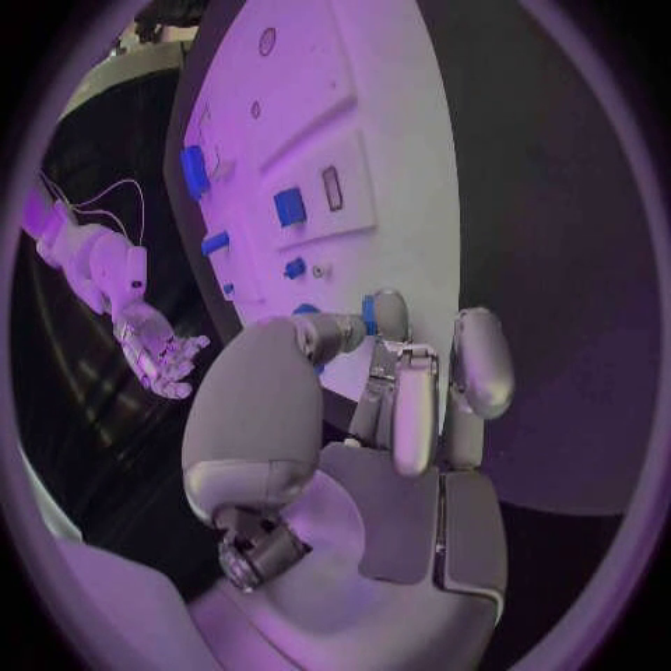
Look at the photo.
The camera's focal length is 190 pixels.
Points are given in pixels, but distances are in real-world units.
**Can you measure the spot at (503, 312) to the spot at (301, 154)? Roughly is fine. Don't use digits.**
Sixteen centimetres.

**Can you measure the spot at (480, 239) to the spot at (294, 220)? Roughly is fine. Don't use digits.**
Twelve centimetres.

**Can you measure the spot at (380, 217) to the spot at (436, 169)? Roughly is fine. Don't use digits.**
Four centimetres.

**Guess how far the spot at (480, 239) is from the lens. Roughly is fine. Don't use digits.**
Eight centimetres.

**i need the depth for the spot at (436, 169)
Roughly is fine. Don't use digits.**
Eight centimetres.

